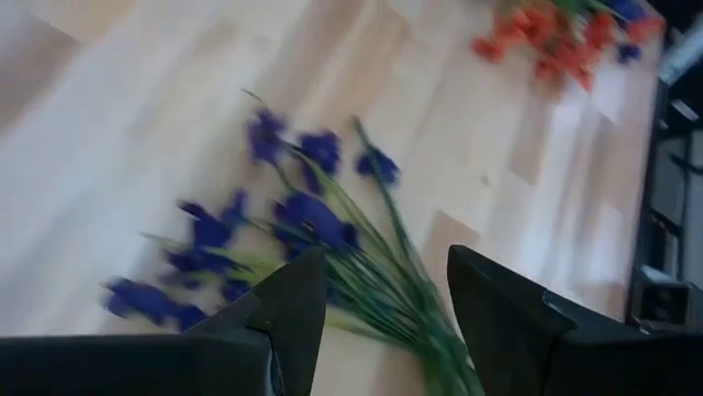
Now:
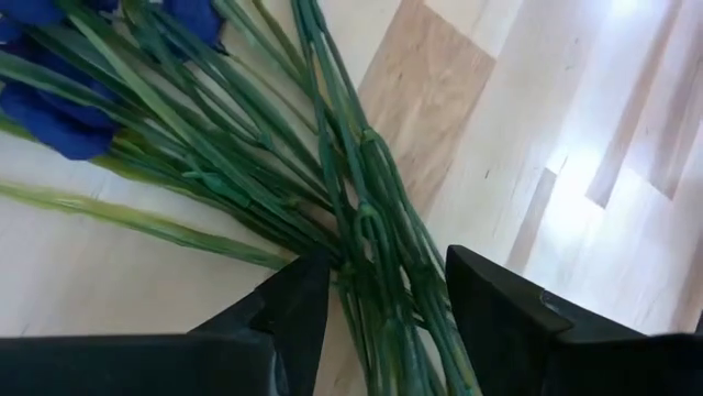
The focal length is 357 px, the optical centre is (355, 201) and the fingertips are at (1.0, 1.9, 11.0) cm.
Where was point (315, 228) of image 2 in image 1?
[405, 328]
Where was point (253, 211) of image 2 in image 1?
[378, 320]
